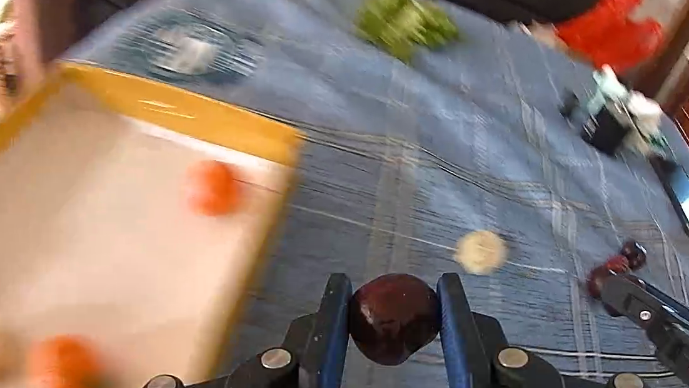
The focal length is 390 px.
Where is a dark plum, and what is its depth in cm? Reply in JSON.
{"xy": [394, 318], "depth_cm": 10.4}
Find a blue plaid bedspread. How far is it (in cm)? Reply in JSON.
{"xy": [428, 170], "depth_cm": 30.9}
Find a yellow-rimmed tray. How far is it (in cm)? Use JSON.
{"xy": [103, 201], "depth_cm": 19.7}
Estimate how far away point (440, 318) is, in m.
0.110
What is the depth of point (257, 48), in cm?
36.3
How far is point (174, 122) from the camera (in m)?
0.245
